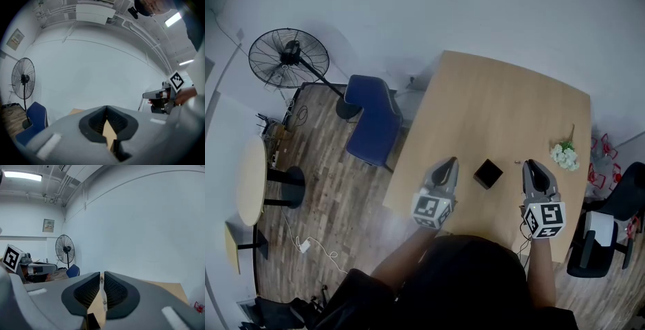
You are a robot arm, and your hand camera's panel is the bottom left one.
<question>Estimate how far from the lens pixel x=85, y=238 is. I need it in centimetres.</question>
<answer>Pixel x=85, y=238 sits about 131.5 centimetres away.</answer>
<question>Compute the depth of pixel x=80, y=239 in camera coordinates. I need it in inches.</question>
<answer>The camera is 57.9 inches from pixel x=80, y=239.</answer>
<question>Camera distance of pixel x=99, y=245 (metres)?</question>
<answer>1.040 metres or so.</answer>
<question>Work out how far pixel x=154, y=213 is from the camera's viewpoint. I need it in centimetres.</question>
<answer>It's about 48.0 centimetres away.</answer>
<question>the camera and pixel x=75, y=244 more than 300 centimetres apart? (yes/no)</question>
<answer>No</answer>
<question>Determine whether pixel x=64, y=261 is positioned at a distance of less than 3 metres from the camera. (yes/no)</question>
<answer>Yes</answer>
